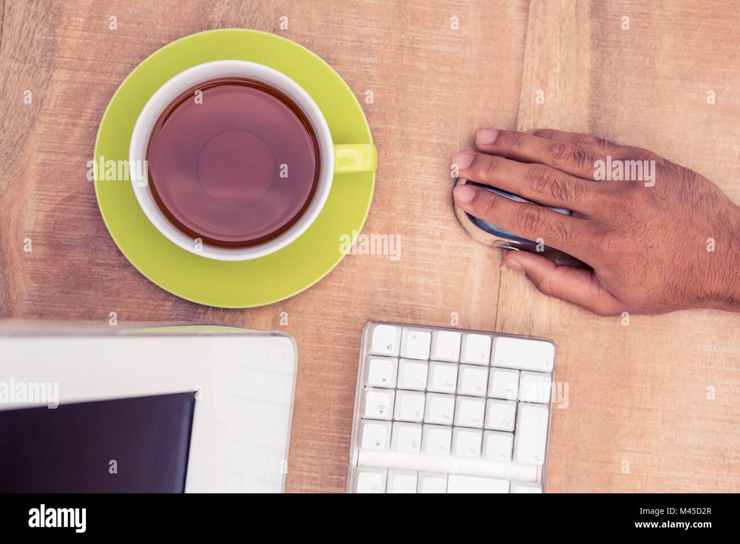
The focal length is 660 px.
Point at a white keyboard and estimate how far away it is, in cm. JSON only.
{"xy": [451, 411], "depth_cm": 38.6}
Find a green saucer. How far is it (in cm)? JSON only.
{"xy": [272, 266], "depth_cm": 38.9}
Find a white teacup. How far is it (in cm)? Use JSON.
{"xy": [288, 89], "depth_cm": 36.1}
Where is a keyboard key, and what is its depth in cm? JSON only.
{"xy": [523, 354], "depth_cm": 38.9}
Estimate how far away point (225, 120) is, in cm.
39.1
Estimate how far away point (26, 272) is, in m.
0.404
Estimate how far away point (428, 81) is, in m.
0.415
